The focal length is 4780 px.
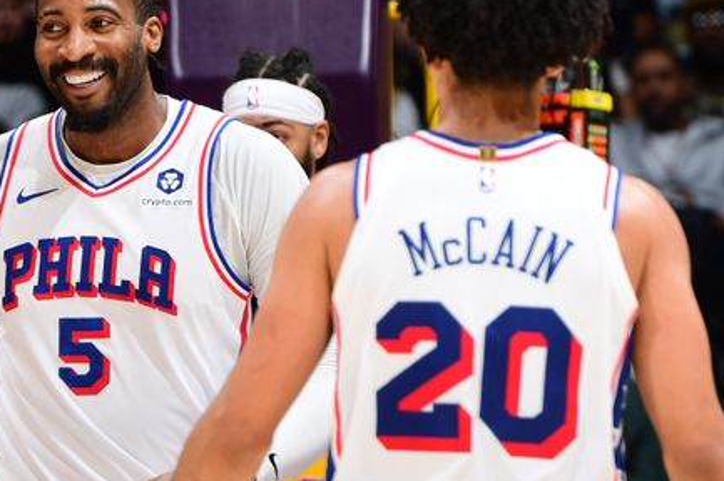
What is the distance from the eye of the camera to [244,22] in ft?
40.9

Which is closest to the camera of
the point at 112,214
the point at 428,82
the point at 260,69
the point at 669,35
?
the point at 112,214

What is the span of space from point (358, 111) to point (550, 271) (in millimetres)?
4773

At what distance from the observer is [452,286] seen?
748 cm

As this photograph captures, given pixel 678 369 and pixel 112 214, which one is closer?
pixel 678 369

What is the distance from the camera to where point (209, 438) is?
25.6 feet

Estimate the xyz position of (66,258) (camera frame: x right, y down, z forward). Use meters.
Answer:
(-0.57, 0.03, 9.21)

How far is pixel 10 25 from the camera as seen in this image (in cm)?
2195

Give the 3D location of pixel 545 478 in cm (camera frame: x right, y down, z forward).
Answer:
(29, 37, 751)

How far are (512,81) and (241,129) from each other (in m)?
1.81

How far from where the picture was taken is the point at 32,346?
30.2 feet

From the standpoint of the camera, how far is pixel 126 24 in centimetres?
936

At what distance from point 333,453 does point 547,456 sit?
1.38ft

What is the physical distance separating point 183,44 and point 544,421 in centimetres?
519

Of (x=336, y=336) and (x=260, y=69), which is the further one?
(x=260, y=69)

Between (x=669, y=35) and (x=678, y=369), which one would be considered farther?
(x=669, y=35)

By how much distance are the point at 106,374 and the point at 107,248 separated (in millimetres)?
245

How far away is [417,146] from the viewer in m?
7.74

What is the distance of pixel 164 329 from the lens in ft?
30.0

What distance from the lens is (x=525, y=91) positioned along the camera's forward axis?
25.5ft

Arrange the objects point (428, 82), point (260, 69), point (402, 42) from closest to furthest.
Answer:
point (260, 69), point (428, 82), point (402, 42)

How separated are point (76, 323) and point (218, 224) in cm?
35

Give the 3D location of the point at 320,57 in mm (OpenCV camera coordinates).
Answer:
(-108, -471, 12299)
